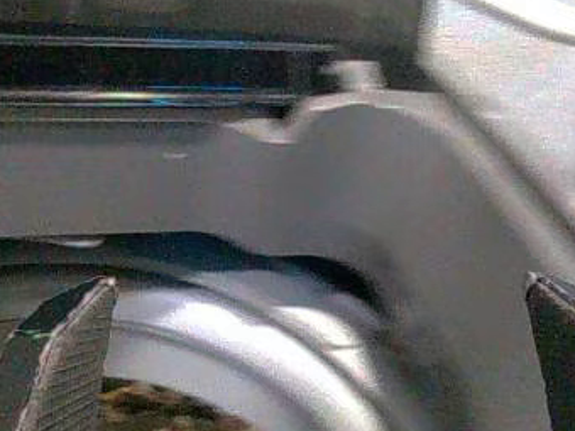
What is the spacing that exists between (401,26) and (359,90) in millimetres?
47

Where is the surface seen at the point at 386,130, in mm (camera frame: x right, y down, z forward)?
(47, -41, 336)

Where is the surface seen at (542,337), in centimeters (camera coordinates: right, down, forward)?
(3.8, 1.8, 10.6)

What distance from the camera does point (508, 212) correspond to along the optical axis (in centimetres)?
27.0

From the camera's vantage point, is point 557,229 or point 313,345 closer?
point 557,229

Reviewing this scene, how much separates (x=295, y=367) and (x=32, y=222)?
0.571 feet

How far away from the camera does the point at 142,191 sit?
0.362m

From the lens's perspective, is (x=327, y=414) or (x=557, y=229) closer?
(x=557, y=229)

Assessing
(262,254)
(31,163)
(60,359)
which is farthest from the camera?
(262,254)

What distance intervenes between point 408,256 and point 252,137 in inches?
3.78

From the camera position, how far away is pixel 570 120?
66.1 cm

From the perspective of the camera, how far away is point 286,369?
1.368 feet

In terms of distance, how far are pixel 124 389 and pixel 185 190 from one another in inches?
6.89

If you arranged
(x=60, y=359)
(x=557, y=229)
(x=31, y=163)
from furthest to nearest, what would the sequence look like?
1. (x=31, y=163)
2. (x=557, y=229)
3. (x=60, y=359)

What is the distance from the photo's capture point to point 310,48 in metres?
0.348

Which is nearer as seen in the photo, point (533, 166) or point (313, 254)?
point (533, 166)

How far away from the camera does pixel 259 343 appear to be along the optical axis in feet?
1.382

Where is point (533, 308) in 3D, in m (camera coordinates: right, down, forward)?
(0.037, 0.014, 0.109)

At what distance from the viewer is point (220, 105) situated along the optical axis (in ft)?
1.142

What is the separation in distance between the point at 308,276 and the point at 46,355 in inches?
13.34

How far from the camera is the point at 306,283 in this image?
416 millimetres

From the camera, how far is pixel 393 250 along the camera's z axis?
1.117 ft

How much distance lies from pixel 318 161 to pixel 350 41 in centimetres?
6.8
